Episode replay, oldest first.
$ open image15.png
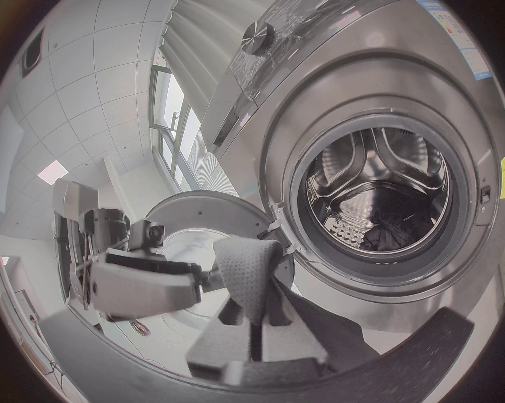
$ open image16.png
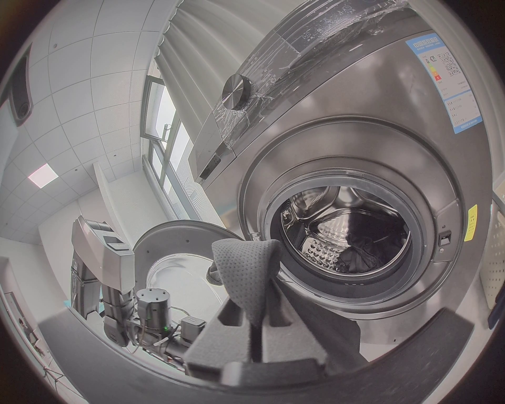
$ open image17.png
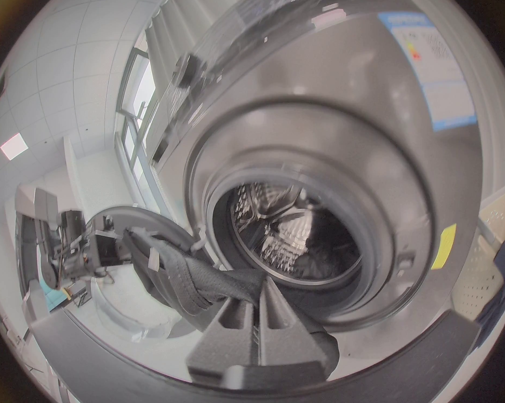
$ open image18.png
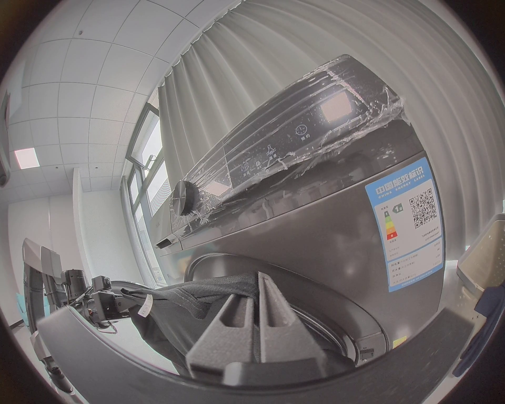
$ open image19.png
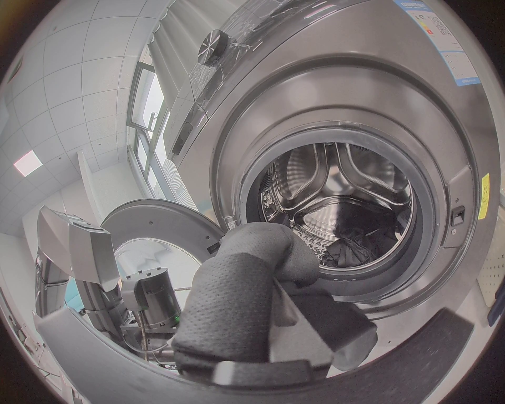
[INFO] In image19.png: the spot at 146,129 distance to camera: 203.2 cm
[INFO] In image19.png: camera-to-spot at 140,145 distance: 234.0 cm
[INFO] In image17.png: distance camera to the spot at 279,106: 12.0 cm
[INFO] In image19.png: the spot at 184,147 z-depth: 27.2 cm
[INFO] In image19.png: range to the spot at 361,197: 35.7 cm
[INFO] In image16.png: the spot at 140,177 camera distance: 294.0 cm
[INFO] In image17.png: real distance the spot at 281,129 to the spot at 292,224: 44.9 cm
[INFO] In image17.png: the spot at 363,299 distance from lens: 14.7 cm
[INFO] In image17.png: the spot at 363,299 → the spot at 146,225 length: 44.5 cm
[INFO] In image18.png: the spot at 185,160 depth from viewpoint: 100.1 cm
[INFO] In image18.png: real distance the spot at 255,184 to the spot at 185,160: 106.6 cm
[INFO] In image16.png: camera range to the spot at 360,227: 42.5 cm
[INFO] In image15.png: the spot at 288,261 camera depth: 30.7 cm
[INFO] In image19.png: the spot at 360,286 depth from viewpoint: 20.1 cm
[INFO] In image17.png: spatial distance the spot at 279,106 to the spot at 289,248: 53.1 cm
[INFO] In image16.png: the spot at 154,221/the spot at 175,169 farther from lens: the spot at 154,221
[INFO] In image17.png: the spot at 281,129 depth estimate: 13.4 cm
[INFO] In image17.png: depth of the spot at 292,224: 53.3 cm
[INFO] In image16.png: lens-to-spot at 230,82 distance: 17.3 cm
